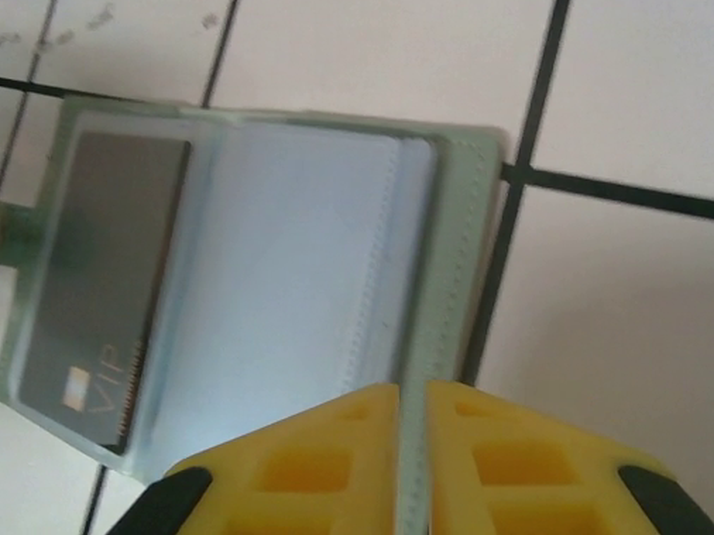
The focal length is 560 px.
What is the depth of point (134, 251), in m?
0.159
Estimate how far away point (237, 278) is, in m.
0.140
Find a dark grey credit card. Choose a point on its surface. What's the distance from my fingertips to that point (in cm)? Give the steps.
Where the fingertips would meet: pixel (412, 410), depth ≈ 9.3 cm
Dark grey credit card: pixel (126, 178), depth ≈ 16.6 cm
Ahead = object depth - fingertip depth = 16.6 - 9.3 = 7.3 cm
Right of the fingertips ≈ -8.4 cm
Down from the fingertips ≈ -4.2 cm
Distance = √(ahead² + right² + down²) = √(7.3² + (-8.4)² + (-4.2)²) = 11.9 cm
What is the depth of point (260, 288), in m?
0.136
